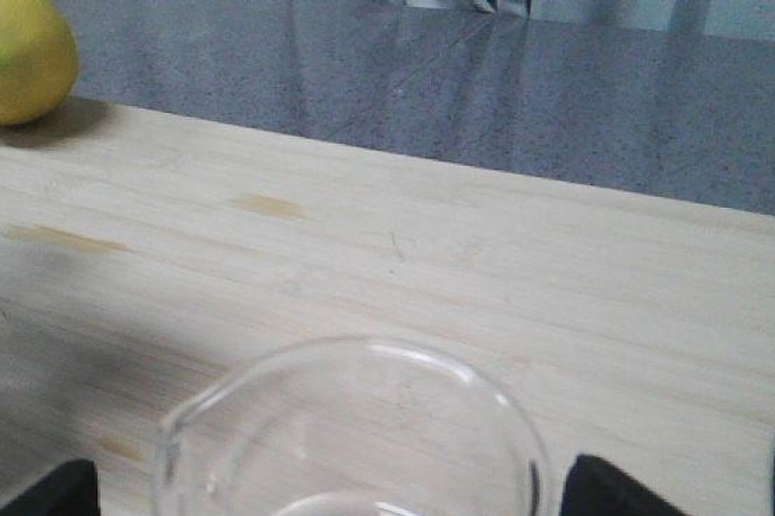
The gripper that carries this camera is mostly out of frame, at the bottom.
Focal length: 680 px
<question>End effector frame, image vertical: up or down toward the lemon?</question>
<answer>Up.</answer>
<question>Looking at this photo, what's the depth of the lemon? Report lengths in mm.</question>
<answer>301 millimeters.</answer>
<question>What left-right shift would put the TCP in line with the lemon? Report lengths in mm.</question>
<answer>143 millimeters to the left.</answer>
